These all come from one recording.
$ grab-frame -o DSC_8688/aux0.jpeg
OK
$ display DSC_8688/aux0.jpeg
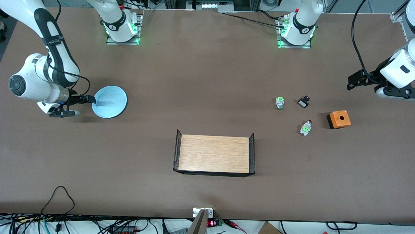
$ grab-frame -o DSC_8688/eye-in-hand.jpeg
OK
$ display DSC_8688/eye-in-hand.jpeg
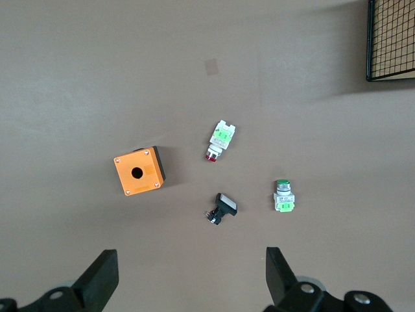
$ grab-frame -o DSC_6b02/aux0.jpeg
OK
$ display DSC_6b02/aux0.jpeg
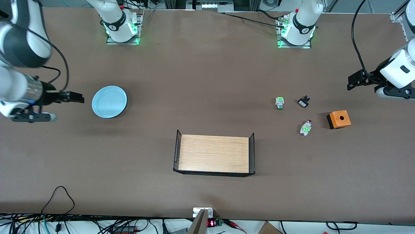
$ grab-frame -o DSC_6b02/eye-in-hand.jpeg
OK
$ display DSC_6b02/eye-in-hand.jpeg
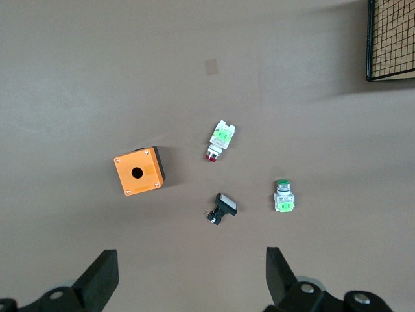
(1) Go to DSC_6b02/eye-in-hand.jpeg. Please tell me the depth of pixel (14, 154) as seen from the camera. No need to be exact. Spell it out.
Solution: Fifty-three centimetres
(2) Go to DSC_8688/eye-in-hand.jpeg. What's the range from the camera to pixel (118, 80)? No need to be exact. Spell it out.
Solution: Fifty-one centimetres
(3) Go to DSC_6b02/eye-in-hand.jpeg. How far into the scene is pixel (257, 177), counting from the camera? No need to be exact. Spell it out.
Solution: Fifty-four centimetres
